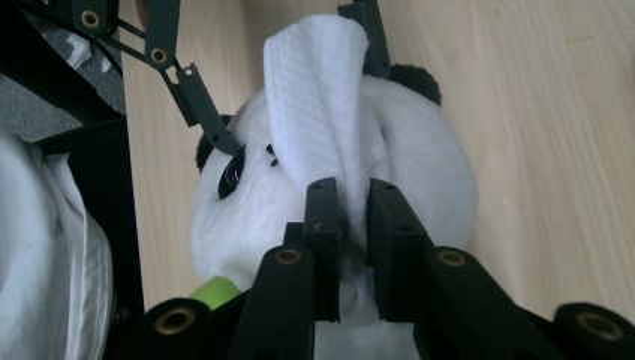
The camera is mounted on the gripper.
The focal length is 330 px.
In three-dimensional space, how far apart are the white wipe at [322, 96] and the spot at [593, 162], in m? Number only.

0.210

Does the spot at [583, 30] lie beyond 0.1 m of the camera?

Yes.

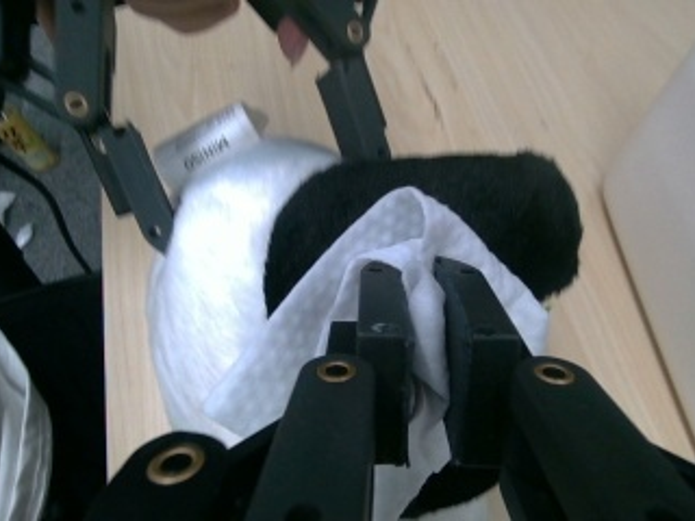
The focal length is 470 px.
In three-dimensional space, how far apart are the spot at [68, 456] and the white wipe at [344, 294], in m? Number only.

0.351

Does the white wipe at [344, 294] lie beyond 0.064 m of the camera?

Yes.

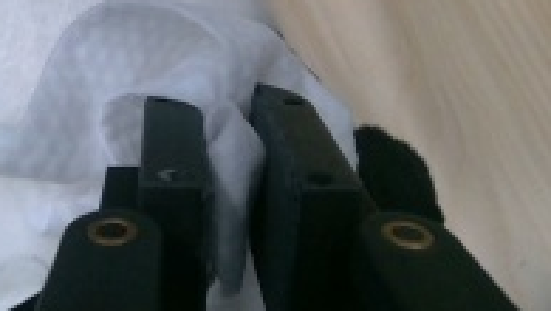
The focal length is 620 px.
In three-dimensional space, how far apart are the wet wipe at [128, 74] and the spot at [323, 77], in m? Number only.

0.156

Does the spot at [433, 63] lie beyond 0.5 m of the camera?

No.

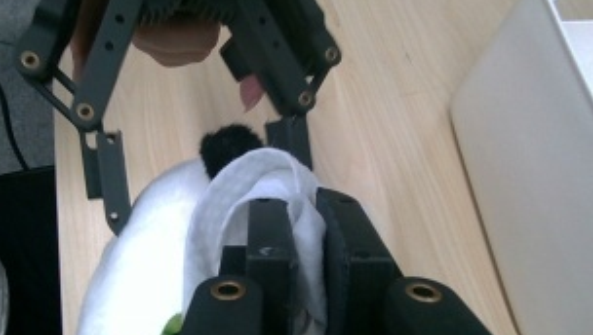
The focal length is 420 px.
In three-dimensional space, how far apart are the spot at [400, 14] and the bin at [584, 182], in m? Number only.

0.284

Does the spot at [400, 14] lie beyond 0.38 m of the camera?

Yes.

